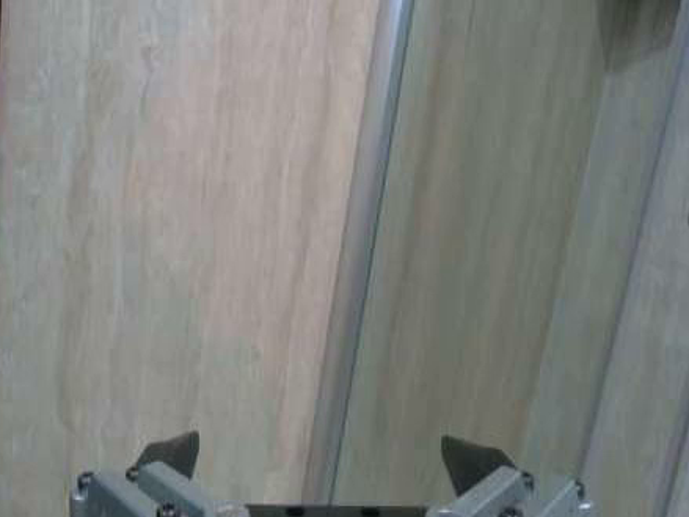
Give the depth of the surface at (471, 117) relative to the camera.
71.9 centimetres
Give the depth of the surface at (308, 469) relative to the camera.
83.7 centimetres
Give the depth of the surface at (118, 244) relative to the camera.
57.1 centimetres
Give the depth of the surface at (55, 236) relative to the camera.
52.4 centimetres
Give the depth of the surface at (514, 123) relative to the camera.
68.0 centimetres
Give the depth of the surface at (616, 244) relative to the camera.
59.4 centimetres
